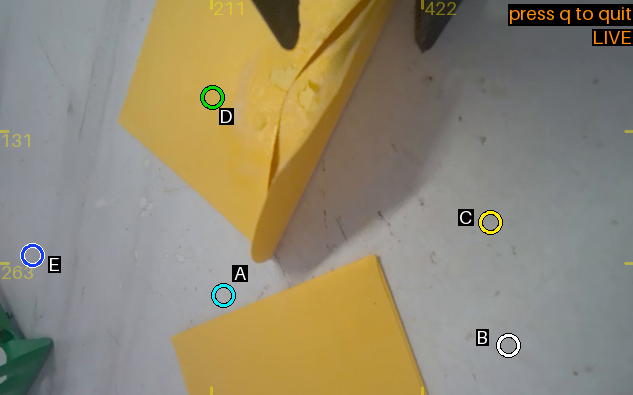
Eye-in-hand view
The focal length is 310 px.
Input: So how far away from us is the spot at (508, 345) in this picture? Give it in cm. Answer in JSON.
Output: {"result_cm": 8.5}
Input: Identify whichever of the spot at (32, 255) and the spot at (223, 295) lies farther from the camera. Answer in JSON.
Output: {"result": "spot at (32, 255)"}
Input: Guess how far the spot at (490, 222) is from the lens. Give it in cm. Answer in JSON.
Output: {"result_cm": 8.8}
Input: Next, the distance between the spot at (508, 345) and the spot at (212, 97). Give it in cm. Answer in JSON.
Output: {"result_cm": 12.8}
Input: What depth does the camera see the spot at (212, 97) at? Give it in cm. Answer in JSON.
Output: {"result_cm": 12.6}
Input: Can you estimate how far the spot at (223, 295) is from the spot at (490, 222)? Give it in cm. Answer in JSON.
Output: {"result_cm": 11.2}
